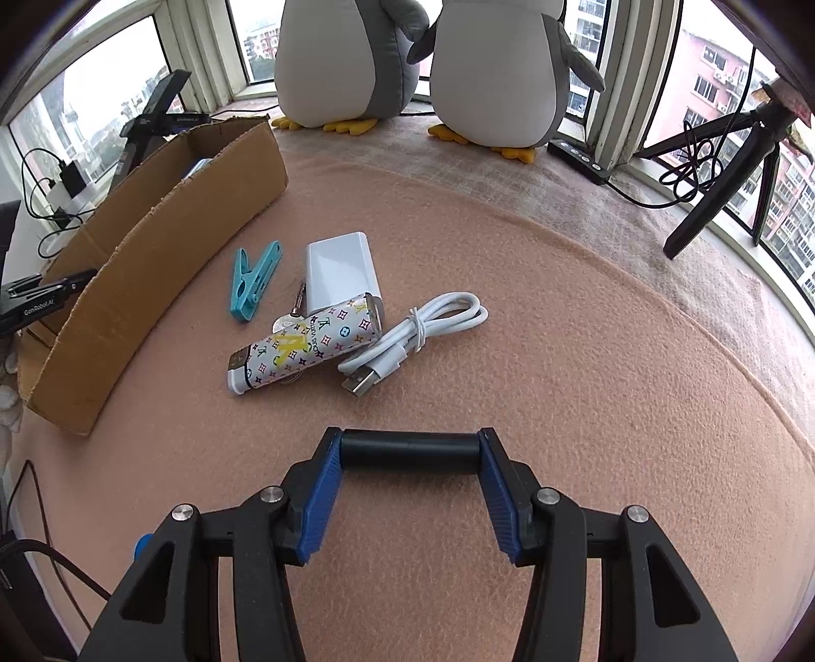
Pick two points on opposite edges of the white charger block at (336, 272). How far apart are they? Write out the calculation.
Physical span ≈ 3.4 cm
Opposite edges: (306, 280), (373, 264)
Apparent span = √((373 − 306)² + (280 − 264)²) = 69 px
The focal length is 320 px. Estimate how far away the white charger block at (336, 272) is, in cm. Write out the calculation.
Depth = focal length × physical span / apparent span = 320 × 3.4 / 69 = 15.8 cm
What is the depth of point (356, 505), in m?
0.120
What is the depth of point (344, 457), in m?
0.109
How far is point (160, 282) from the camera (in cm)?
15.1
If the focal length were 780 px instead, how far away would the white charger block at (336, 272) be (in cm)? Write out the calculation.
Depth = focal length × physical span / apparent span = 780 × 3.4 / 69 = 38.4 cm
